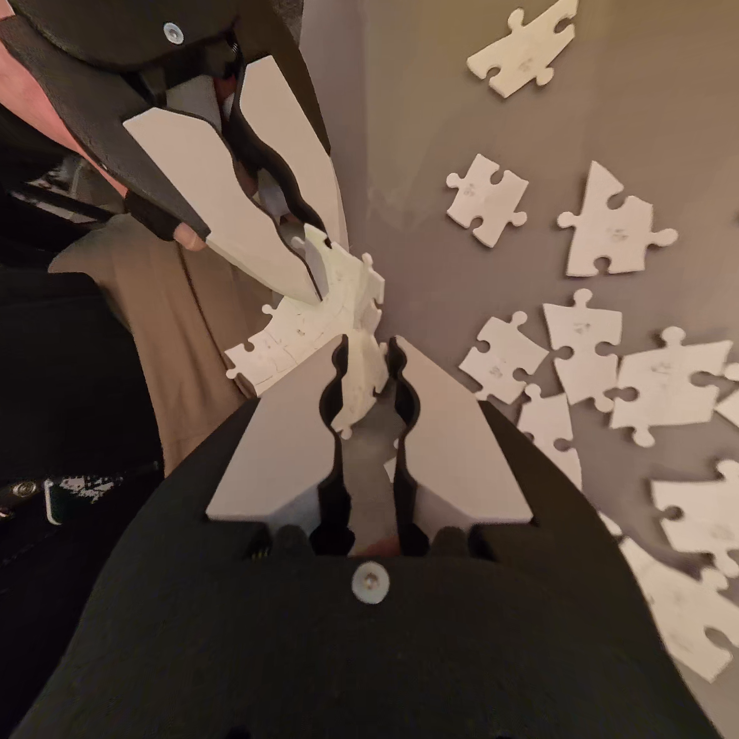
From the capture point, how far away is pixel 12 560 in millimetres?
181

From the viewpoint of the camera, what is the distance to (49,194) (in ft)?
4.041

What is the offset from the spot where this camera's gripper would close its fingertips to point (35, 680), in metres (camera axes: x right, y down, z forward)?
(-0.211, 0.211, 0.043)

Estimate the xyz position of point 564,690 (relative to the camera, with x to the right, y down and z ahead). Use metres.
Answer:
(0.025, 0.041, 0.040)

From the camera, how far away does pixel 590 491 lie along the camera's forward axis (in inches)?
4.77

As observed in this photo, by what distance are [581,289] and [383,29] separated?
166 mm

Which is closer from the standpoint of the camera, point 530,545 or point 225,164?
point 530,545

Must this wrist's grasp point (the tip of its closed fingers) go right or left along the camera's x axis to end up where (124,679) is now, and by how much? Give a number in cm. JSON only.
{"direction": "left", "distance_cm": 3.2}

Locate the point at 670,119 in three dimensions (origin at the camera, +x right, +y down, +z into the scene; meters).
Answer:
(0.105, -0.087, 0.108)

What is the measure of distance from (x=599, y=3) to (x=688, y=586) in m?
0.214

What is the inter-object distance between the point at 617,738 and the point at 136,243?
38.3 cm

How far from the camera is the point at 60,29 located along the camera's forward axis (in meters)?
0.094

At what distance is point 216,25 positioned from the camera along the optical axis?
0.114 m

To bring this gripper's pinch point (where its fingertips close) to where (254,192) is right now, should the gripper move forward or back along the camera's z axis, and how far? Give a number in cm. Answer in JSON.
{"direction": "forward", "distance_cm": 2.0}

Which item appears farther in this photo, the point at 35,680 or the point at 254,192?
the point at 35,680

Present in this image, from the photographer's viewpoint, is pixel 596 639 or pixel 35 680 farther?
pixel 35 680

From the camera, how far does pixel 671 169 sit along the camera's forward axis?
10.8cm

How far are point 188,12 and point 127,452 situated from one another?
26.2 cm

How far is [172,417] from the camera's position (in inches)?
10.75

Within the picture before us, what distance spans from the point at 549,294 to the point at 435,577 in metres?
0.118

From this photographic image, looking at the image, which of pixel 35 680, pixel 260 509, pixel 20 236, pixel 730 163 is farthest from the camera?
pixel 20 236

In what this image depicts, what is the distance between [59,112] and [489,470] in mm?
168

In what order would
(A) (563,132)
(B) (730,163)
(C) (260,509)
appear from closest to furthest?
1. (C) (260,509)
2. (B) (730,163)
3. (A) (563,132)

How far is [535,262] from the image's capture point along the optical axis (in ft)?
0.423

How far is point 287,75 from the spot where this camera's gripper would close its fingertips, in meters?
0.117

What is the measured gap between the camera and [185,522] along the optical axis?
6.1 cm

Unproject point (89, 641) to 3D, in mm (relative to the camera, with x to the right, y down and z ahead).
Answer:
(-42, 40, 46)
